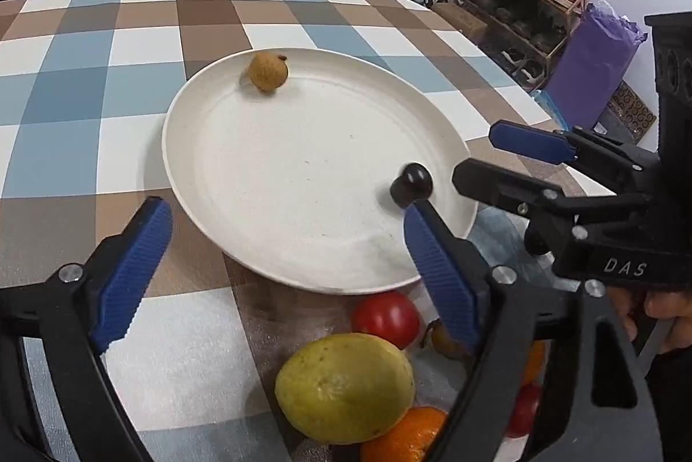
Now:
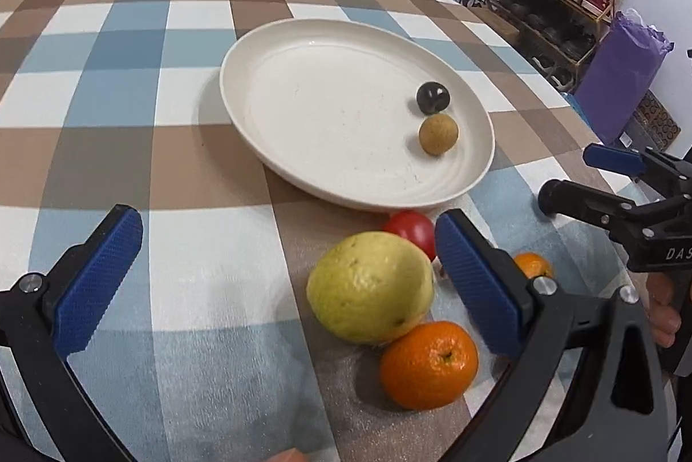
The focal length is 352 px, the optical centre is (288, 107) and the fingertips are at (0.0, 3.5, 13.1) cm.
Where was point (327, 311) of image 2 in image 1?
[299, 422]
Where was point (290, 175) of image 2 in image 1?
[247, 258]
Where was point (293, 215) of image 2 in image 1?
[255, 298]
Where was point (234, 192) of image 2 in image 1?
[187, 274]
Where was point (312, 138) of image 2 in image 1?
[272, 203]
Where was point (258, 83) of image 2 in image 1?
[209, 132]
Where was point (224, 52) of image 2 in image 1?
[170, 98]
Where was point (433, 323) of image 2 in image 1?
[415, 412]
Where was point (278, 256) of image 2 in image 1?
[241, 345]
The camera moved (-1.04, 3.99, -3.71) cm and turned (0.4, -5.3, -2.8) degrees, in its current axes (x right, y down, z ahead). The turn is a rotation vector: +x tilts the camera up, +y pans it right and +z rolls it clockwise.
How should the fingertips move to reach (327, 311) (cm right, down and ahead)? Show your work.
Same point in image 1: (299, 422)
Lens distortion: too large to triangulate
Estimated depth ≈ 13.8 cm
Right of the camera ≈ 1.7 cm
Down from the camera ≈ 9.2 cm
Offset = (right, down, depth) - fingertips = (1.7, 9.2, 13.8) - (0.0, 3.5, 13.1) = (1.7, 5.7, 0.7) cm
Is that point where the fingertips would close? no
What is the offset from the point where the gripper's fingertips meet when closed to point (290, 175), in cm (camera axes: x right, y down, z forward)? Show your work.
Same point in image 1: (247, 258)
Lens distortion: too large to triangulate
Estimated depth ≈ 20.2 cm
Right of the camera = (x - centre x) · depth / focal length = (290 - 288) · 20.2 / 352 = 0.1 cm
Down from the camera = (y - centre y) · depth / focal length = (175 - 107) · 20.2 / 352 = 3.9 cm
Offset = (right, down, depth) - fingertips = (0.1, 3.9, 20.2) - (0.0, 3.5, 13.1) = (0.1, 0.4, 7.1) cm
Is that point where the fingertips would close? no
